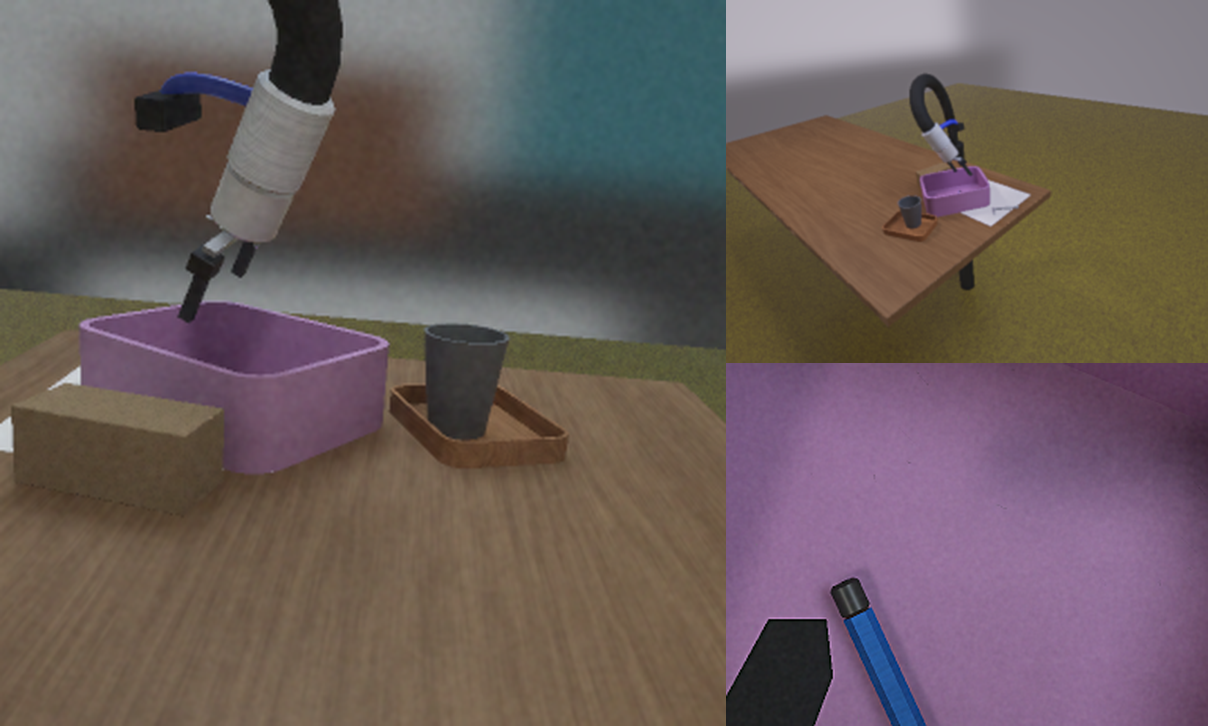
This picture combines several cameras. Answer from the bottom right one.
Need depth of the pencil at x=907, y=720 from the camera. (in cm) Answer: 22.2 centimetres.
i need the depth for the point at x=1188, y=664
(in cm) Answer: 24.1 centimetres.
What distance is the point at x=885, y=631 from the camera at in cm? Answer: 22.8 centimetres.
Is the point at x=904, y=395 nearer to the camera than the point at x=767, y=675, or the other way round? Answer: The point at x=767, y=675.
